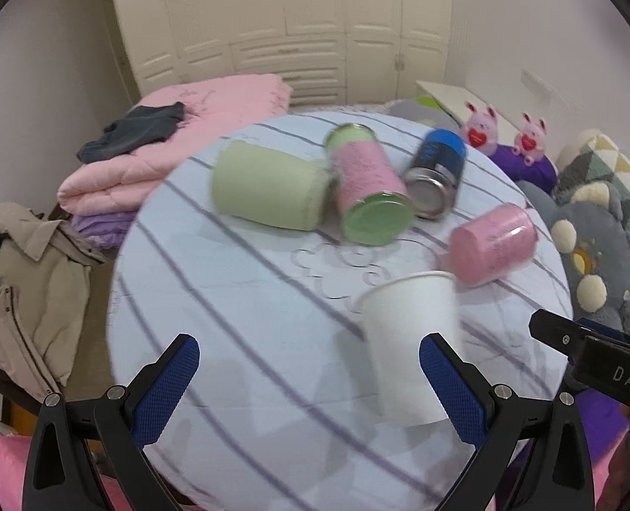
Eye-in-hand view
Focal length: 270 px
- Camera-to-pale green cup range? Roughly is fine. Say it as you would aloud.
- two hundred twenty-six millimetres
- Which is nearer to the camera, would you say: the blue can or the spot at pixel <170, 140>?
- the blue can
